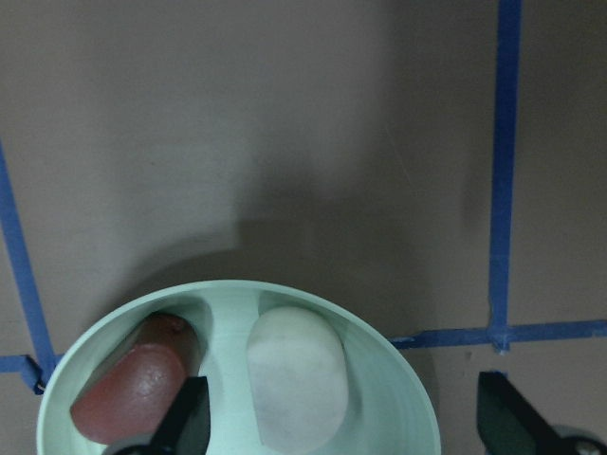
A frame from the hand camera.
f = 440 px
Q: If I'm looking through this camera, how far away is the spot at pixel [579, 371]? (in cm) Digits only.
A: 22.9
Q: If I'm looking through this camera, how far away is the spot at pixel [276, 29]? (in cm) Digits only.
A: 18.6
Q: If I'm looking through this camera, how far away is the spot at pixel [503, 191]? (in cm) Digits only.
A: 20.4
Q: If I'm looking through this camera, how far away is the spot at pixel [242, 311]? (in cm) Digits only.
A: 21.4
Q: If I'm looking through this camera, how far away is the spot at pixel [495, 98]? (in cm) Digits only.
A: 19.3
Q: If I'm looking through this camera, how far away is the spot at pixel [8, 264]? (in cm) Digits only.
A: 21.6
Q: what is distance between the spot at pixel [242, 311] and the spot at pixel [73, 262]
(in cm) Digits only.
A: 8.6
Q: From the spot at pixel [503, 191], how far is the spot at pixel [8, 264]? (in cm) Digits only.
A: 24.1
